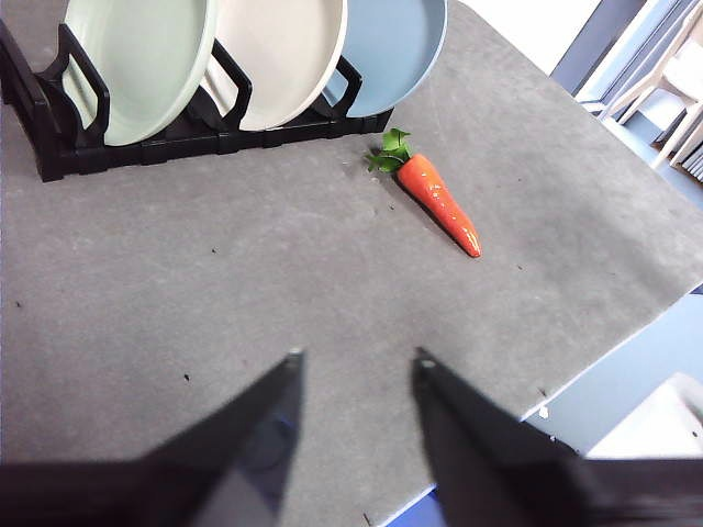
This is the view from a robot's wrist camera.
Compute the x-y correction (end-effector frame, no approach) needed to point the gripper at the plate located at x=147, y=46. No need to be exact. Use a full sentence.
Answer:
Lining up the fingers on the plate located at x=147, y=46 means moving them 19 cm to the left and 10 cm up.
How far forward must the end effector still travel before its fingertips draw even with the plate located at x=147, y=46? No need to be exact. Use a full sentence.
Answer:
The approach depth from the fingertips to the plate located at x=147, y=46 is about 37 cm.
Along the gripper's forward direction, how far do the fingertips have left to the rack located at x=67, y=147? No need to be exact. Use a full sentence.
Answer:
Along the gripper's pointing direction, the rack located at x=67, y=147 lies ahead of the fingertips by 31 cm.
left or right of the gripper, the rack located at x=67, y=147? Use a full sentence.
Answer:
Compared with the jaws, the rack located at x=67, y=147 is off to the left.
